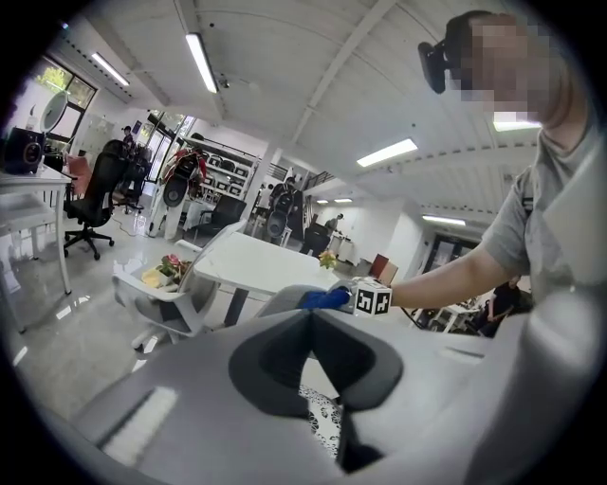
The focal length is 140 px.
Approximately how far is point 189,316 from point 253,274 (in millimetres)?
352

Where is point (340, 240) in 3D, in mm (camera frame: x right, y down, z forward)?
(1089, -51, 4542)

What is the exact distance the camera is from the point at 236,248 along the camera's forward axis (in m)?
0.663

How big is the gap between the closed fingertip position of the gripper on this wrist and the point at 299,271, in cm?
60.7

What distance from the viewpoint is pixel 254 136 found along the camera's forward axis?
2.788m

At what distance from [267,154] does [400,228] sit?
3.913m

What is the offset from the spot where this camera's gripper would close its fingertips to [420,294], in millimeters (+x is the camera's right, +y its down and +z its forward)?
(283, 81, 185)

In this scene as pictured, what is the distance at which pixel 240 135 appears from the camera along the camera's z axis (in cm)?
288.3

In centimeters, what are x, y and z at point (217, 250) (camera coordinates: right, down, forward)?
(-37.1, 3.7, 54.2)

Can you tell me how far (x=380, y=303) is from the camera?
0.970ft

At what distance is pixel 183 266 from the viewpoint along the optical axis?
0.586m

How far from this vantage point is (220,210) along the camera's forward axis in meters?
2.114

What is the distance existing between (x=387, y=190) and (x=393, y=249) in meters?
1.676

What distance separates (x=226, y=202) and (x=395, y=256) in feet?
13.897

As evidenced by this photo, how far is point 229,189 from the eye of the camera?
266.7cm

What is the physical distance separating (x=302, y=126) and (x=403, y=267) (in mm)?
4483

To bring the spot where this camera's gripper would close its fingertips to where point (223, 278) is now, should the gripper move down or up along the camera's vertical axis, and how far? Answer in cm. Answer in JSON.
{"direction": "down", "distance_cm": 5.5}

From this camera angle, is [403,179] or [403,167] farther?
[403,179]

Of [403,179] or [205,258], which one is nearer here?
[205,258]

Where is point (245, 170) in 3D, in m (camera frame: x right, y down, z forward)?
(-1.277, -1.503, 2.670)

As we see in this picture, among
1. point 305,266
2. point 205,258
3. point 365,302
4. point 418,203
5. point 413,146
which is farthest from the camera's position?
point 418,203

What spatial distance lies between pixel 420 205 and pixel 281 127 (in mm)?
4288

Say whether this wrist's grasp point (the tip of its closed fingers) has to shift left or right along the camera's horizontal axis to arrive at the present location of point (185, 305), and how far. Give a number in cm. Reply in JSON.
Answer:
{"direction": "left", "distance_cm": 48.5}

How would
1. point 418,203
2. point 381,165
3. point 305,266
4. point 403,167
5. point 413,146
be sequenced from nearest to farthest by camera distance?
point 305,266 → point 413,146 → point 403,167 → point 381,165 → point 418,203

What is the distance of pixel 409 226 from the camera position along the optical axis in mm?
3600

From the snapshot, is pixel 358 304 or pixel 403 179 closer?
pixel 358 304

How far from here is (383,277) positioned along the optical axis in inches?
133.65
